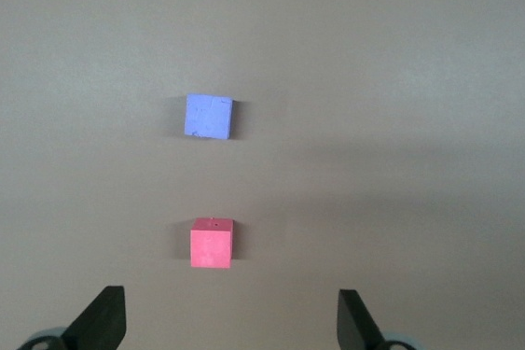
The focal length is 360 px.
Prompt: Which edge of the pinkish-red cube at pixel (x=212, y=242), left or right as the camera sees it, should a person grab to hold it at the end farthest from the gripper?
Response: left

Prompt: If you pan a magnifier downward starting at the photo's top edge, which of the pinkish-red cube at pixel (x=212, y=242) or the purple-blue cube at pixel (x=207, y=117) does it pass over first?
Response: the purple-blue cube

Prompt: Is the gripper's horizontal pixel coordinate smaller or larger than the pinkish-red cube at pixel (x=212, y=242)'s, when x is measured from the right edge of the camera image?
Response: smaller

